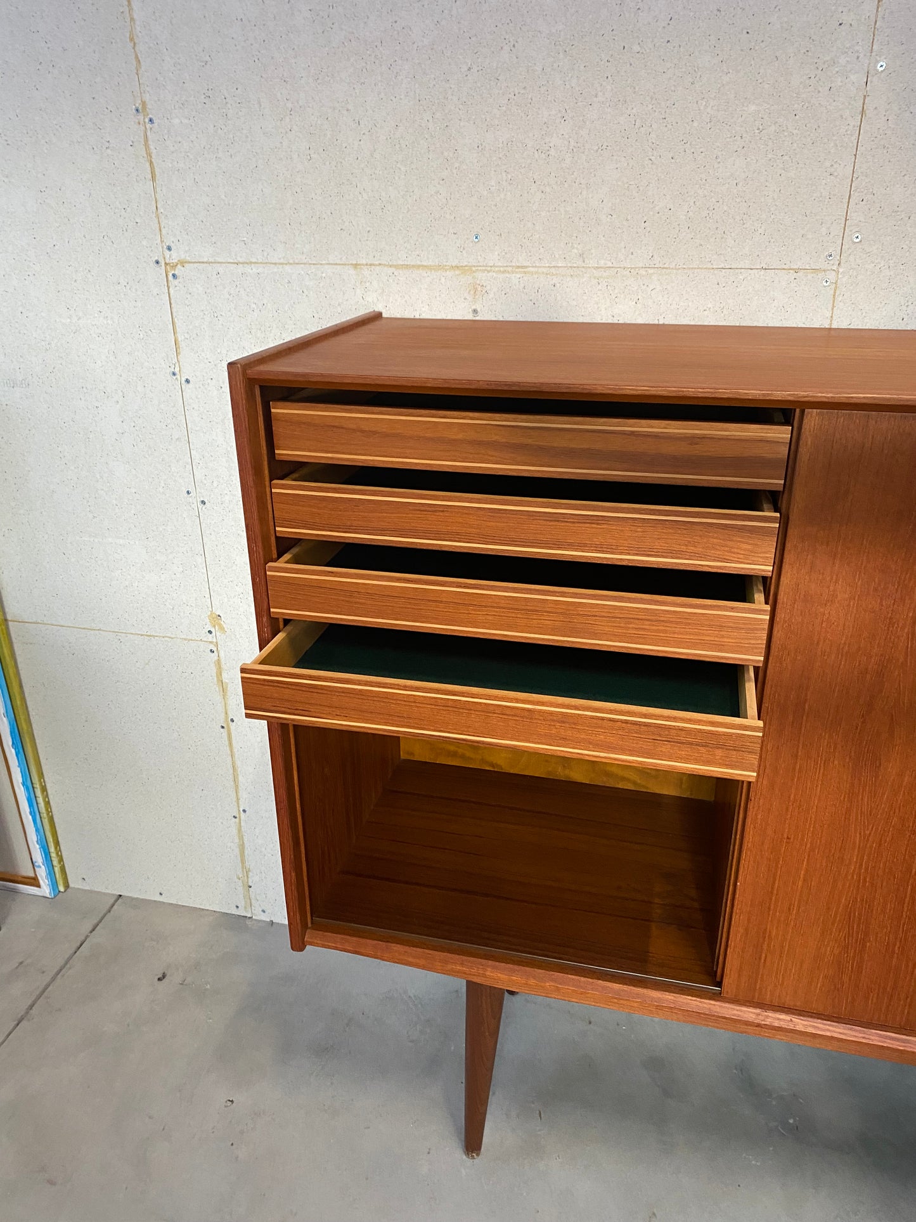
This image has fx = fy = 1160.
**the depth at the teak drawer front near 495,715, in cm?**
Estimated at 106 cm.

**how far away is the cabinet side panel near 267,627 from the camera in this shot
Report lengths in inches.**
About 45 in from the camera.

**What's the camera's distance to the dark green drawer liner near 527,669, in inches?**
Approximately 45 in.

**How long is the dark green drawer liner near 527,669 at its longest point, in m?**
It measures roughly 0.43 m.

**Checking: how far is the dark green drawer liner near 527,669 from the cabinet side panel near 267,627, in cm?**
Roughly 26 cm.

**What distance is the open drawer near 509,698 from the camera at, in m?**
It's roughly 1.05 m from the lens.

